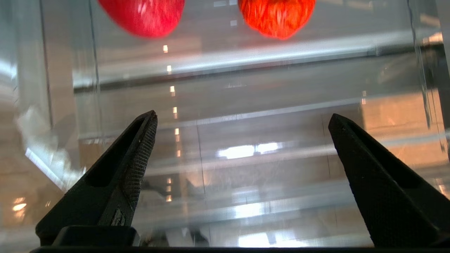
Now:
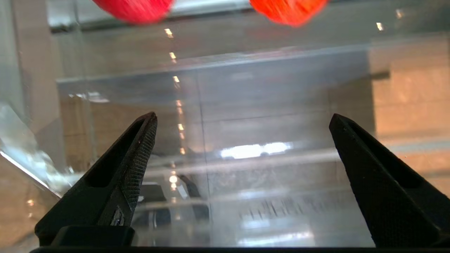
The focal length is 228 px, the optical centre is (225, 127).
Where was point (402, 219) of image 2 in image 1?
on the gripper
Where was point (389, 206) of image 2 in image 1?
on the gripper
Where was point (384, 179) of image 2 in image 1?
on the gripper
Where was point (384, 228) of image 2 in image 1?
on the gripper
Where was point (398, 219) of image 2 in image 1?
on the gripper
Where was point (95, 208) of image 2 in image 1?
on the gripper
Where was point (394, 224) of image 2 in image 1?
on the gripper
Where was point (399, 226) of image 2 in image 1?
on the gripper
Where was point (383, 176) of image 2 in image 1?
on the gripper
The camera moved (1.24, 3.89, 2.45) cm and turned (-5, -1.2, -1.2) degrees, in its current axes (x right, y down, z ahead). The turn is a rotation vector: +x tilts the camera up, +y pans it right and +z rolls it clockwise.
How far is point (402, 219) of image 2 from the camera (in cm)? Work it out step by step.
Same point in image 1: it moves with the camera, so can't triangulate
Depth by eye ≈ 7.4 cm
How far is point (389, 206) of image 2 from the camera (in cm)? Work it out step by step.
Same point in image 1: it moves with the camera, so can't triangulate
Depth by eye ≈ 8.0 cm
